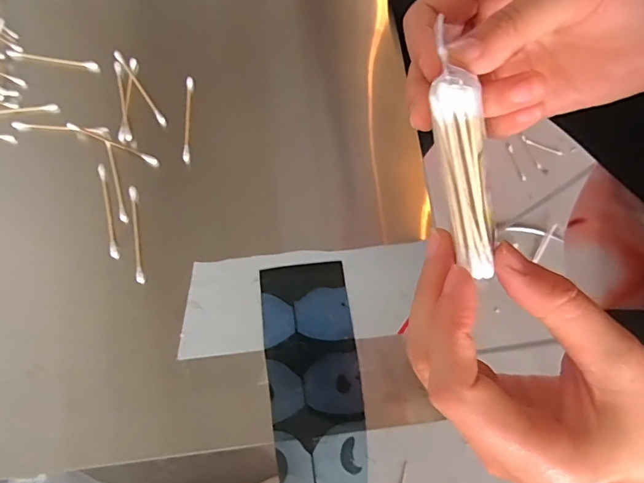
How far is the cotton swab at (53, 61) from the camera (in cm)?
36.4
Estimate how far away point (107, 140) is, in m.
0.342
